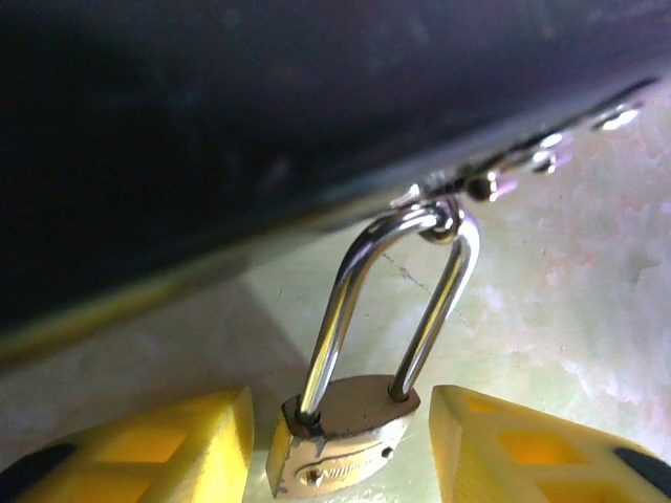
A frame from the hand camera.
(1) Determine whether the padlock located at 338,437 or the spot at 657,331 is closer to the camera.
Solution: padlock located at 338,437
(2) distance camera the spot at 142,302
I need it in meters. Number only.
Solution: 0.090
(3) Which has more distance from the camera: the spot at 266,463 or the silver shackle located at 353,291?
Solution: spot at 266,463
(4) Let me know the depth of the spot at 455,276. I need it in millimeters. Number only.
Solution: 68
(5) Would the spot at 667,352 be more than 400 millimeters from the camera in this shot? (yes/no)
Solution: No.
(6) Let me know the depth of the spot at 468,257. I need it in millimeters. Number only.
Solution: 65
